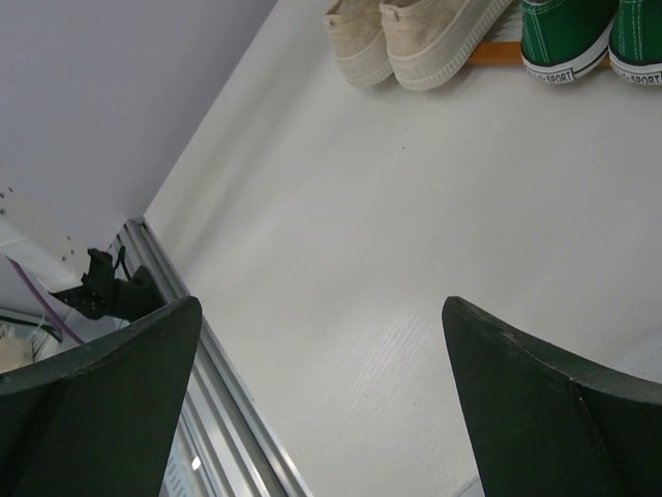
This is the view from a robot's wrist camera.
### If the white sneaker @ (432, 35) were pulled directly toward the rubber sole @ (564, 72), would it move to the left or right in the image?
right

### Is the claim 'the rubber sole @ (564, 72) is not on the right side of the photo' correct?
no

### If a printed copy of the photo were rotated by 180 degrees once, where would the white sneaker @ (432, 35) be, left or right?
left

